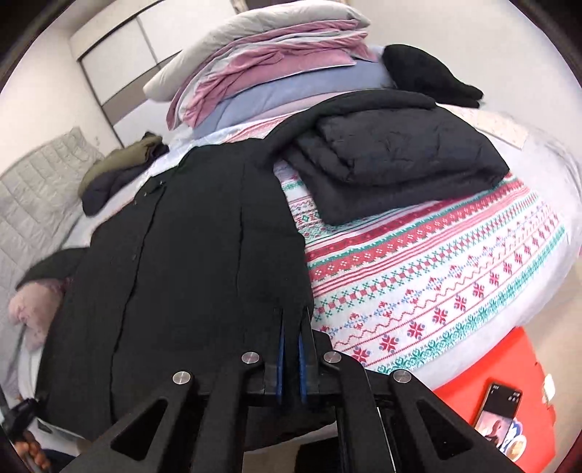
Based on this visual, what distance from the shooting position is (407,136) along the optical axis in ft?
0.721

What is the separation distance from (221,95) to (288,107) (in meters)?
0.262

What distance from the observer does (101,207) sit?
2.600ft

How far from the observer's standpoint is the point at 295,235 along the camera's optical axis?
0.881 ft

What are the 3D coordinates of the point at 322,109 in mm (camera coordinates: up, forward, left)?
(249, 326, -51)

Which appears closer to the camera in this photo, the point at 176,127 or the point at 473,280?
the point at 473,280

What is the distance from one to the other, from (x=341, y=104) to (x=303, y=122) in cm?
7.5

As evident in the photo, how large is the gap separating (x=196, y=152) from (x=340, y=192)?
1.544 ft

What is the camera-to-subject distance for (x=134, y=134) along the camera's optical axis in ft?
5.390

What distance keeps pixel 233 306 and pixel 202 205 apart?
218 mm

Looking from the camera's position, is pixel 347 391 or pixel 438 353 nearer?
pixel 347 391

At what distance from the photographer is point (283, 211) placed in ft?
0.991

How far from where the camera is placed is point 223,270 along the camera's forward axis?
0.826 ft

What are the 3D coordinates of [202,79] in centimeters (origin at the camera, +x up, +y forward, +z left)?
(65.7, 60.5, 33.7)

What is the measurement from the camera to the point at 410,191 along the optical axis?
24.6 cm

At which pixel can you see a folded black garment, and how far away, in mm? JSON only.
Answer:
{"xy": [393, 160], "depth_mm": 219}

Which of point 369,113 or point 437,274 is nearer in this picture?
point 437,274

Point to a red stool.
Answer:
[522,367]

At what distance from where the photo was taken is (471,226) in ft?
0.706
